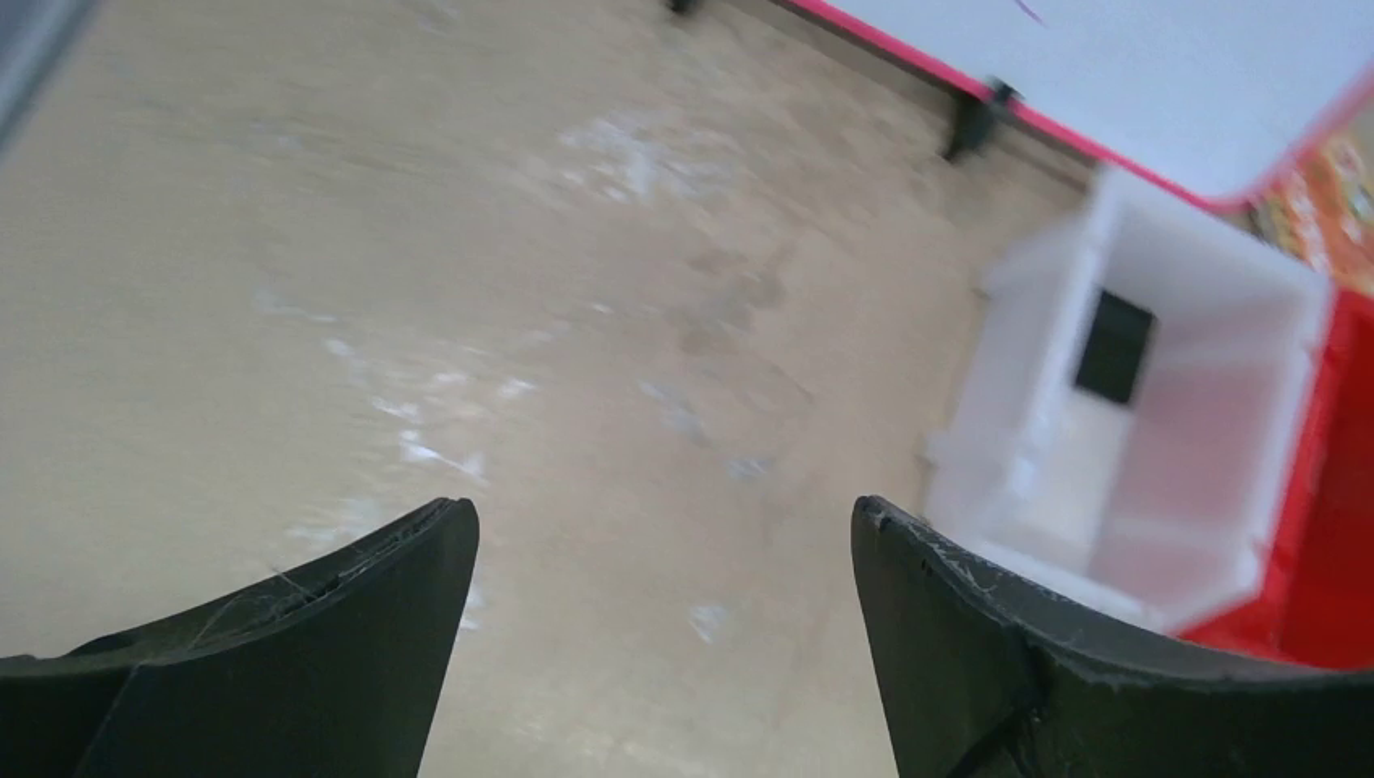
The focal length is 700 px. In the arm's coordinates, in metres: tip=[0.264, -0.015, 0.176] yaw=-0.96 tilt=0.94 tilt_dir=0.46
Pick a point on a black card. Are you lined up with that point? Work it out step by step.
Black card: at (1115, 347)
Where the gripper would land if lowered straight down: (604, 488)
Offset right in the image: about 0.264 m
Offset up in the image: about 0.072 m
Image right, in the arm's axes = (cos(yaw), sin(yaw)) = (cos(-0.96), sin(-0.96)) = (0.574, -0.819)
Image up, in the arm's axes = (-sin(yaw), cos(yaw)) = (0.819, 0.574)
Move = offset right * image right + offset up * image up = 0.264 * (0.574, -0.819) + 0.072 * (0.819, 0.574) = (0.211, -0.175) m
Goal = tip + move = (0.264, -0.015) + (0.211, -0.175) = (0.475, -0.190) m
Length of the move = sqrt(0.211^2 + (-0.175)^2) = 0.274 m
Lined up (within 0.02 m)? 0.274 >= 0.02, so no
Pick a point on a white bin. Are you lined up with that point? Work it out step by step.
White bin: at (1037, 422)
Where the gripper would land if lowered straight down: (604, 488)
Offset right in the image: about 0.158 m
Offset up in the image: about 0.027 m
Image right, in the arm's axes = (cos(yaw), sin(yaw)) = (cos(-0.96), sin(-0.96)) = (0.574, -0.819)
Image up, in the arm's axes = (-sin(yaw), cos(yaw)) = (0.819, 0.574)
Move = offset right * image right + offset up * image up = 0.158 * (0.574, -0.819) + 0.027 * (0.819, 0.574) = (0.113, -0.114) m
Goal = tip + move = (0.264, -0.015) + (0.113, -0.114) = (0.377, -0.129) m
Length of the move = sqrt(0.113^2 + (-0.114)^2) = 0.161 m
Lined up (within 0.02 m)? 0.161 >= 0.02, so no
